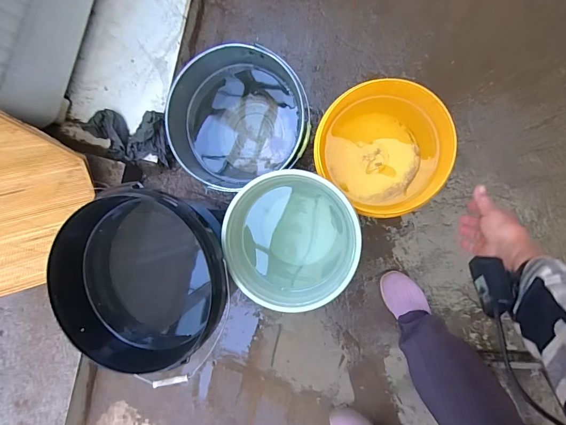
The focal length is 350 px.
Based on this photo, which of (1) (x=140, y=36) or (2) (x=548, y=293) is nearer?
(2) (x=548, y=293)

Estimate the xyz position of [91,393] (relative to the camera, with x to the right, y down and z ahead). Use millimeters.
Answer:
(-596, 561, 1075)

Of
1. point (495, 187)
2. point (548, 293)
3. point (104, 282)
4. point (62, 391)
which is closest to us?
point (548, 293)

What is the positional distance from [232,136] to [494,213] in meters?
0.623

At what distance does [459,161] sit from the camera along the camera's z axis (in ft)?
2.936

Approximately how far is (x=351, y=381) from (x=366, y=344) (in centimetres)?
11.3

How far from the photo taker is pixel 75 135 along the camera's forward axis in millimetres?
956

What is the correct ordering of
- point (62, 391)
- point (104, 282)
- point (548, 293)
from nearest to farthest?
point (548, 293)
point (104, 282)
point (62, 391)

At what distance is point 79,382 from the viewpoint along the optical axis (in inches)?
39.80

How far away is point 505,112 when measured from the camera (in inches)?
34.36

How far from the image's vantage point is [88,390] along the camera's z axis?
1.061m

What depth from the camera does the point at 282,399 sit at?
38.72 inches

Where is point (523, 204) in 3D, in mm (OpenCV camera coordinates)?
(602, -21, 869)

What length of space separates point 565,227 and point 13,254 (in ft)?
4.485

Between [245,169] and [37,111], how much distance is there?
0.528m

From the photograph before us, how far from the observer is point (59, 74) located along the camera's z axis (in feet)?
2.908

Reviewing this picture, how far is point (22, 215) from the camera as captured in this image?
84.6 centimetres

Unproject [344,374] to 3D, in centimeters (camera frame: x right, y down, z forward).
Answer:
(17.0, 44.8, 95.8)

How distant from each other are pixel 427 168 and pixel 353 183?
180 millimetres

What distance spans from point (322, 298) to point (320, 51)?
0.653m

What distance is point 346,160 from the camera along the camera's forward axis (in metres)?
0.884

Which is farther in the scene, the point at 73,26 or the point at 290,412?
the point at 290,412

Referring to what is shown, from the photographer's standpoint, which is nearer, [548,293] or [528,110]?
[548,293]
